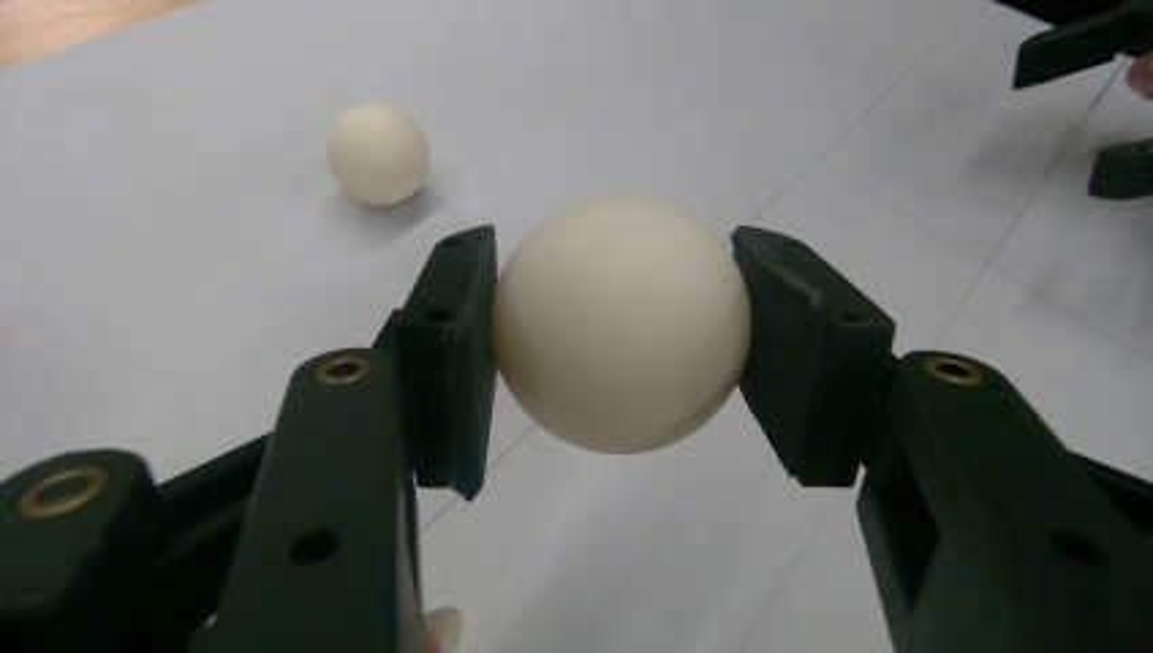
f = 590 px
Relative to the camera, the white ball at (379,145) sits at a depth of 22 centimeters.
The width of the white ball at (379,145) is 4 centimeters.
